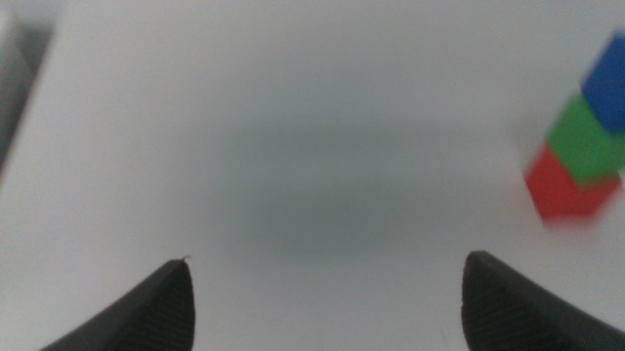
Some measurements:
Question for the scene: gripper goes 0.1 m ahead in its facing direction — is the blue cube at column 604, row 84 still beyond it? yes
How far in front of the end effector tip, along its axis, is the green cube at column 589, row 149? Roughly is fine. 0.23 m
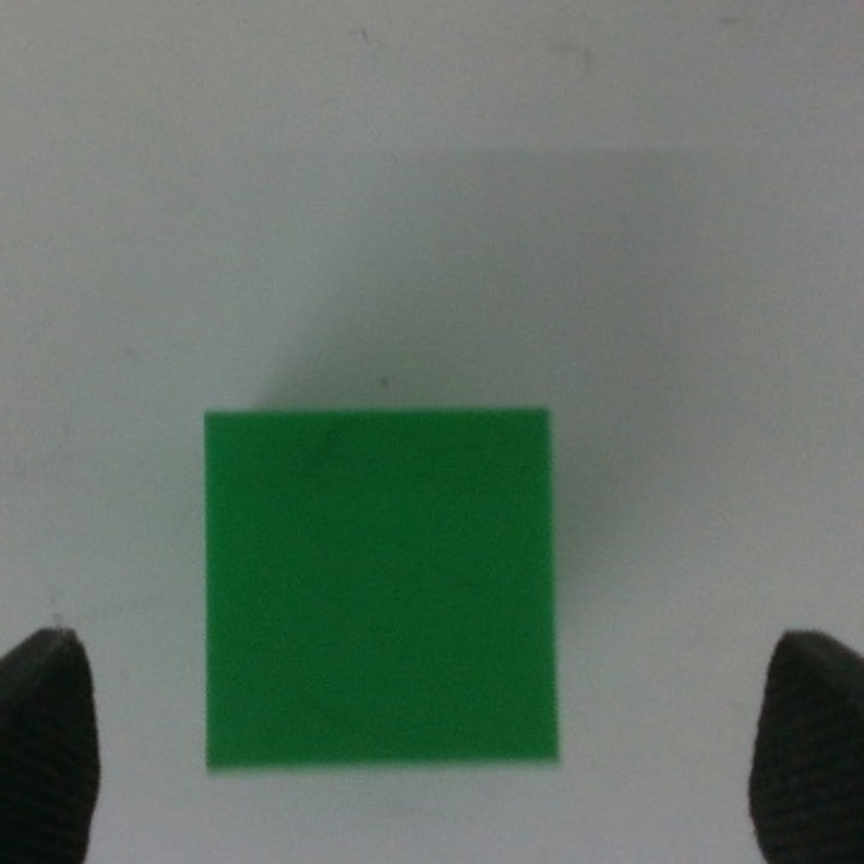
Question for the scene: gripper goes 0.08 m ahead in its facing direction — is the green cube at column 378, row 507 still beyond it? no
